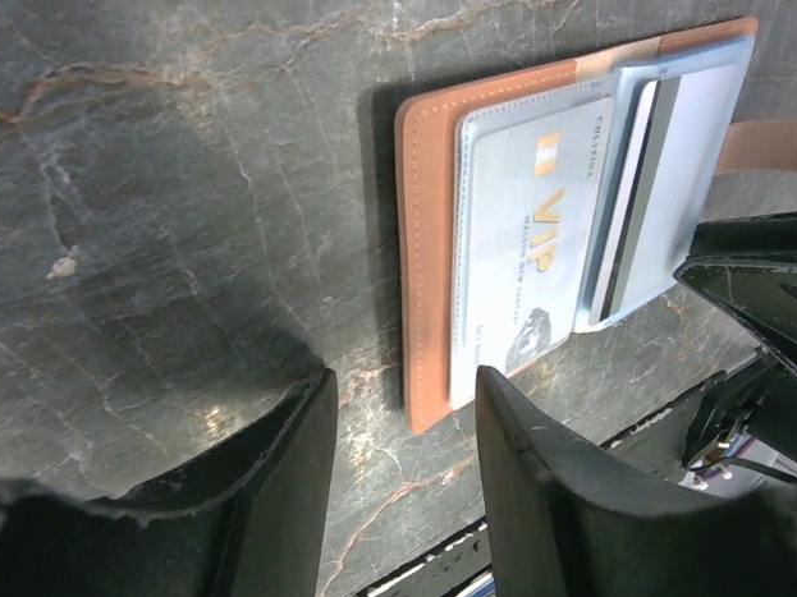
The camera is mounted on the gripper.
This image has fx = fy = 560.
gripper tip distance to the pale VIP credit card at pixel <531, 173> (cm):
6.5
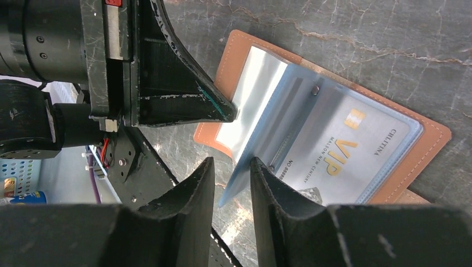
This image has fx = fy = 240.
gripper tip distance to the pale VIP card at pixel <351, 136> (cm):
8.2
